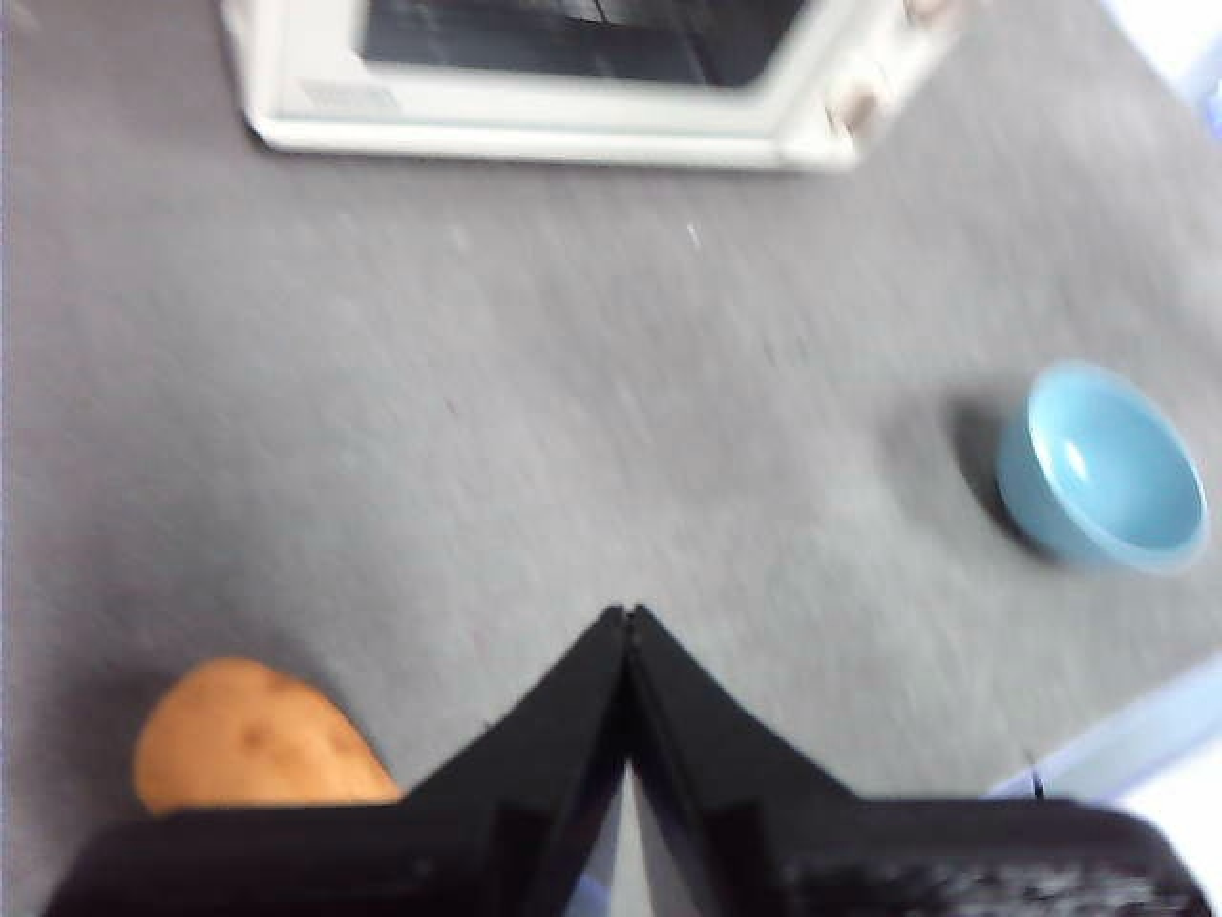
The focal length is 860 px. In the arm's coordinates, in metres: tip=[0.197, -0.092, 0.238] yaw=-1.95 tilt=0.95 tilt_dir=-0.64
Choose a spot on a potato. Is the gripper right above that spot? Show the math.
Potato: pixel (239, 734)
Going straight down, the gripper lands at: (411, 866)
Error right in the image ≈ -0.063 m
Error up in the image ≈ 0.028 m
Image right, in the arm's axes = (cos(yaw), sin(yaw)) = (cos(-1.95), sin(-1.95)) = (-0.370, -0.929)
Image up, in the arm's axes = (-sin(yaw), cos(yaw)) = (0.929, -0.370)
Move = error right × image right + error up × image up = -0.063 × (-0.370, -0.929) + 0.028 × (0.929, -0.370) = (0.049, 0.048) m
New position = tip + move = (0.197, -0.092) + (0.049, 0.048) = (0.246, -0.044) m
Distance to move = √(0.049² + 0.048²) = 0.069 m
Lined up (within 0.02 m)? 0.069 ≥ 0.02, so no
